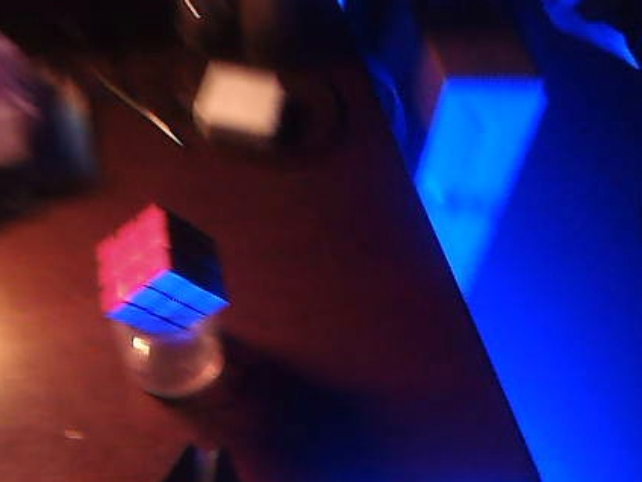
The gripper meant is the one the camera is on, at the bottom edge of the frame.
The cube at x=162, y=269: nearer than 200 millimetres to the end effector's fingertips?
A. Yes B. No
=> B
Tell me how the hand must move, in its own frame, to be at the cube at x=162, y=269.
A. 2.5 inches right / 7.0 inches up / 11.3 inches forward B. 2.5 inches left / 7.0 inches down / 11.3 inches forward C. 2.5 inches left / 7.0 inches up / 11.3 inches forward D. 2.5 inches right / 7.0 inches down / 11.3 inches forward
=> B
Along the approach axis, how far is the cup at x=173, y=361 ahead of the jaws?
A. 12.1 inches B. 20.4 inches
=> A
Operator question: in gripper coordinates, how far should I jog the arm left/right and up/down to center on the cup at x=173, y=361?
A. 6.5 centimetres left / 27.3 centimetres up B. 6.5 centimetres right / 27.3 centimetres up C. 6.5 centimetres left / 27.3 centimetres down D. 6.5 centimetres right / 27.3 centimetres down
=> C
